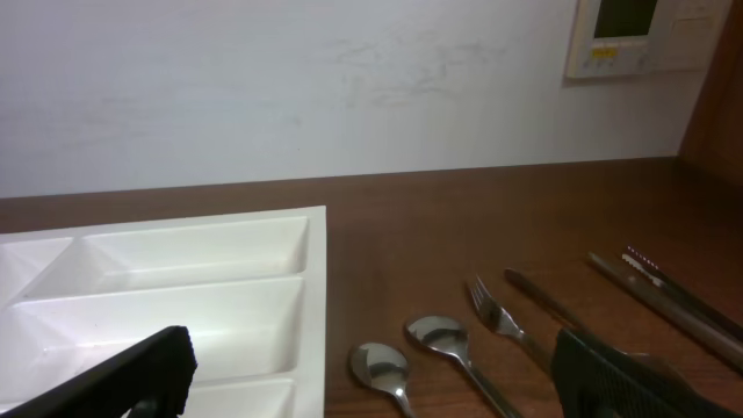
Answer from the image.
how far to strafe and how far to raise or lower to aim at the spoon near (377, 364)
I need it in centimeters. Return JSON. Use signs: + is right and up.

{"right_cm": 0.7, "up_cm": -16.2}

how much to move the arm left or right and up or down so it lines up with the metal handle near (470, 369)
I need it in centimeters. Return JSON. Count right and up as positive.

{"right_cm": 7.7, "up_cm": -15.8}

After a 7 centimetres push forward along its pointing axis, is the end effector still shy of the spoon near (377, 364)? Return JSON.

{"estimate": true}

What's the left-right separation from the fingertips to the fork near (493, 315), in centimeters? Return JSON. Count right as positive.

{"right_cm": 10.9}

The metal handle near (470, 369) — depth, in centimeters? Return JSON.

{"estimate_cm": 28.4}

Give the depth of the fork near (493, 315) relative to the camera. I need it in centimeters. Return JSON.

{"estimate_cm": 33.0}

